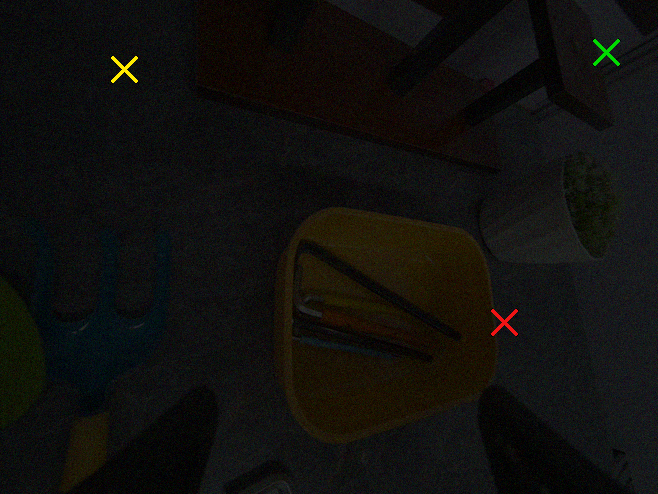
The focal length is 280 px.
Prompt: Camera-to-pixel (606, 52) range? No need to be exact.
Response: 49 cm

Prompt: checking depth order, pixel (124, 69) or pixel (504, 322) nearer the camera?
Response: Pixel (124, 69)

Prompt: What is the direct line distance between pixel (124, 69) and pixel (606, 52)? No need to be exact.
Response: 76 cm

